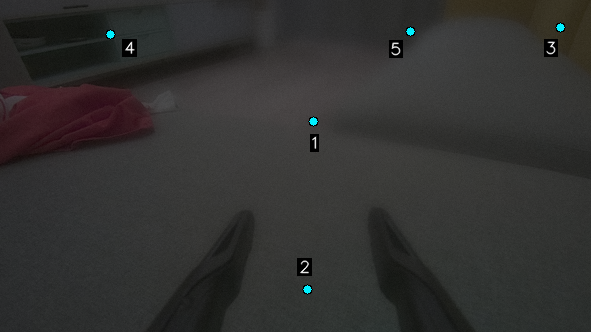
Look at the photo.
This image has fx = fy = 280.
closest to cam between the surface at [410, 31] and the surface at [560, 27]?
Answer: surface at [560, 27]
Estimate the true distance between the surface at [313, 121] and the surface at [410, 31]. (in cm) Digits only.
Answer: 267
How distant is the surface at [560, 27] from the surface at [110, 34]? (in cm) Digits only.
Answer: 245
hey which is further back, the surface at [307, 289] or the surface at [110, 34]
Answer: surface at [110, 34]
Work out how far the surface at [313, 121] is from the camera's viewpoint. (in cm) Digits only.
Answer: 142
